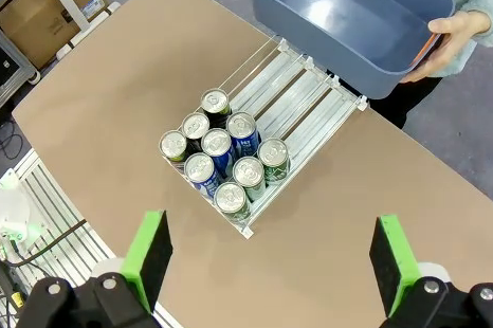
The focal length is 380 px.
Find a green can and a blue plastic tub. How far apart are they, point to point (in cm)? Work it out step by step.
Green can: at (273, 153), depth ≈ 63.2 cm
Blue plastic tub: at (346, 1), depth ≈ 63.6 cm
Gap in the image plane ≈ 29.3 cm
Depth gap = 63.6 - 63.2 = 0.4 cm
Total distance = √(gap in the image plane² + depth gap²) = √(29.3² + 0.4²) = 29.3 cm
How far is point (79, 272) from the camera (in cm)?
81.6
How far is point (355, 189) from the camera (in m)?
0.74
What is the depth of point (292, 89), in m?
0.83
